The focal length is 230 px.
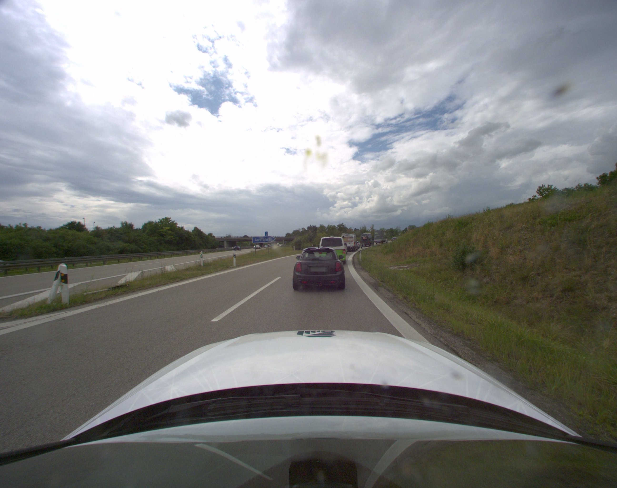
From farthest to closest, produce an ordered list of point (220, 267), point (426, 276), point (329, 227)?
1. point (329, 227)
2. point (220, 267)
3. point (426, 276)

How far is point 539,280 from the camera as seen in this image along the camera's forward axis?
658cm

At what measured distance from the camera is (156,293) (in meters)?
7.48

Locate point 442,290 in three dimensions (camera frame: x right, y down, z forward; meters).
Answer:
(4.41, 1.62, 7.87)

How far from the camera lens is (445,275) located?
9.52 metres

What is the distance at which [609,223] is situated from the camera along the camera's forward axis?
6.72 metres

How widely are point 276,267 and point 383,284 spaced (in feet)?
25.9

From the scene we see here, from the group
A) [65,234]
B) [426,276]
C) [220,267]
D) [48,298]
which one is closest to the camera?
[48,298]

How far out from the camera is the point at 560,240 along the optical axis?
7.54 metres

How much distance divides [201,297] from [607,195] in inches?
559

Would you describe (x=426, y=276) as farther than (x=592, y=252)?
Yes

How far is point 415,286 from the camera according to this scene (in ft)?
24.1

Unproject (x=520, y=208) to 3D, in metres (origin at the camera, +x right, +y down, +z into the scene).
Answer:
(10.07, -1.63, 11.19)

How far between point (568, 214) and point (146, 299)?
47.1 feet

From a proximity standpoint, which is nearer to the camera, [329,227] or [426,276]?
[426,276]

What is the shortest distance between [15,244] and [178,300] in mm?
44124

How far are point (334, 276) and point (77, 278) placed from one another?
44.8 ft

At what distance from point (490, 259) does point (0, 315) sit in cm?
1471

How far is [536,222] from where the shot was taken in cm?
914

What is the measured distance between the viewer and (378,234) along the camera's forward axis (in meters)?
62.6

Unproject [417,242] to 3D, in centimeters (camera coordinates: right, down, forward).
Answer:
(901, 1, 1987)

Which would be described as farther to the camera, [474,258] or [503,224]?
[503,224]

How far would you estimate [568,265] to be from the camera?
637 cm
